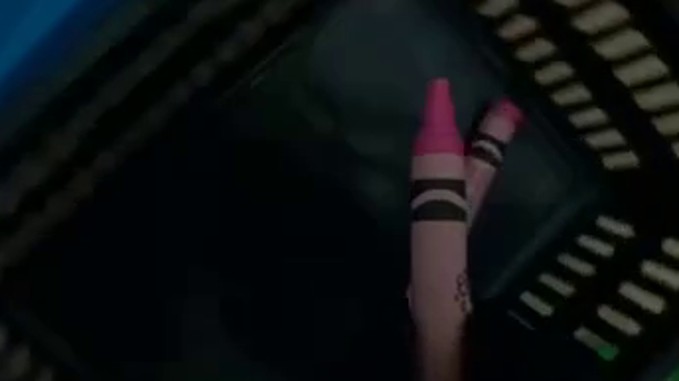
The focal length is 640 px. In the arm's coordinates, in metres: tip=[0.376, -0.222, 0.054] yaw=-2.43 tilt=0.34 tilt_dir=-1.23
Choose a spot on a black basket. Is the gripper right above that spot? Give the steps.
Black basket: at (93, 247)
Spot straight below the gripper: (395, 285)
Offset right in the picture ≈ -0.072 m
Offset up in the picture ≈ 0.011 m
Picture right, in the arm's axes = (cos(yaw), sin(yaw)) = (cos(-2.43), sin(-2.43)) = (-0.757, -0.653)
Picture up, in the arm's axes = (-sin(yaw), cos(yaw)) = (0.653, -0.757)
Move = offset right · picture right + offset up · picture up = -0.072 · (-0.757, -0.653) + 0.011 · (0.653, -0.757) = (0.062, 0.039) m
Target = tip + move = (0.376, -0.222) + (0.062, 0.039) = (0.438, -0.183) m
Length of the move = √(0.062² + 0.039²) = 0.073 m
Lined up (within 0.02 m)? 0.073 ≥ 0.02, so no
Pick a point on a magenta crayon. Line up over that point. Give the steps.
Magenta crayon: at (441, 202)
Spot straight below the gripper: (395, 285)
Offset right in the picture ≈ -0.002 m
Offset up in the picture ≈ 0.021 m
Picture right, in the arm's axes = (cos(yaw), sin(yaw)) = (cos(-2.43), sin(-2.43)) = (-0.757, -0.653)
Picture up, in the arm's axes = (-sin(yaw), cos(yaw)) = (0.653, -0.757)
Move = offset right · picture right + offset up · picture up = -0.002 · (-0.757, -0.653) + 0.021 · (0.653, -0.757) = (0.015, -0.015) m
Target = tip + move = (0.376, -0.222) + (0.015, -0.015) = (0.391, -0.237) m
Length of the move = √(0.015² + (-0.015)²) = 0.021 m
Already lined up (within 0.02 m)? 0.021 ≥ 0.02, so no
